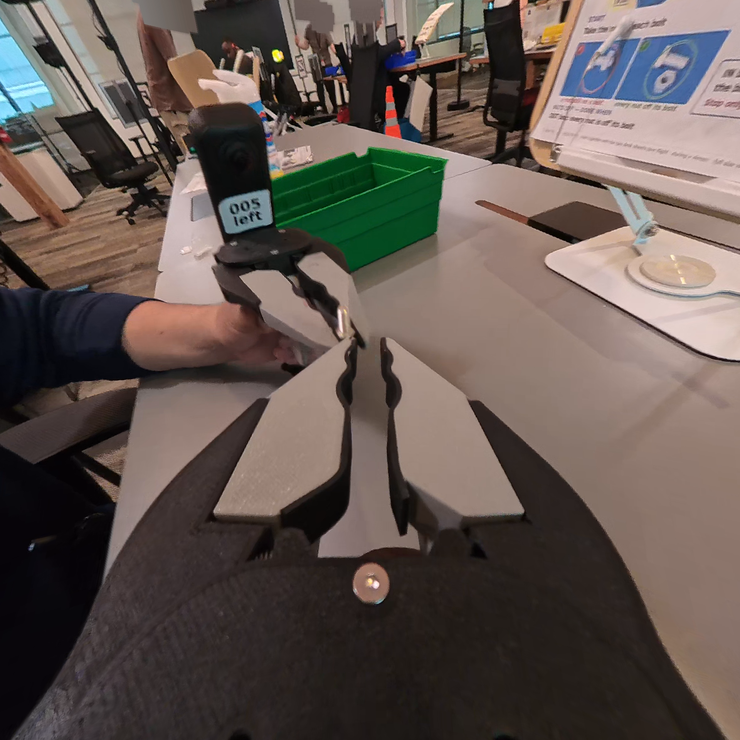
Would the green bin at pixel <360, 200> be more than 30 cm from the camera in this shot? yep
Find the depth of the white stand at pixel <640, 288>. Around 33.6 cm.
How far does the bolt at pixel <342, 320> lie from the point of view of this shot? It's about 16.7 cm away.
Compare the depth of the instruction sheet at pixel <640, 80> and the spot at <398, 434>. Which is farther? The instruction sheet at pixel <640, 80>, I'd say.
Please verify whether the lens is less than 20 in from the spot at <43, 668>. yep
